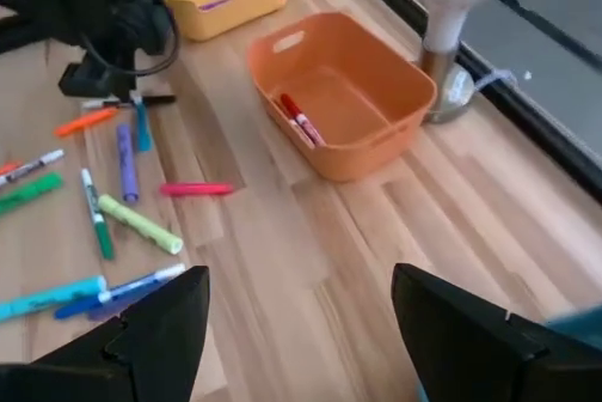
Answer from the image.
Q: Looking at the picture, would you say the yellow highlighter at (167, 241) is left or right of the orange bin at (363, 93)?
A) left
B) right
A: A
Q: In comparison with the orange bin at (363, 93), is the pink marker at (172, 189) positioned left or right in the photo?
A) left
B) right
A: A
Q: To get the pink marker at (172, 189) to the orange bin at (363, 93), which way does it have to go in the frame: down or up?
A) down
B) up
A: B
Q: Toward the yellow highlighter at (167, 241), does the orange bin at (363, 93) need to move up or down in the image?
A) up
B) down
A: B
